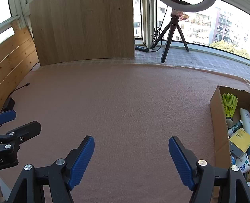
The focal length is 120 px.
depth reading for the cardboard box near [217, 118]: 22.1cm
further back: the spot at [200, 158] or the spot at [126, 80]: the spot at [126, 80]
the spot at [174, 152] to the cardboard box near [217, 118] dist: 21.2cm
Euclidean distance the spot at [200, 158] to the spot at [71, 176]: 24.2cm
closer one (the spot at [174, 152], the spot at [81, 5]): the spot at [174, 152]
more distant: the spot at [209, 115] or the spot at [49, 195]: the spot at [209, 115]
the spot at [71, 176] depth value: 6.0cm
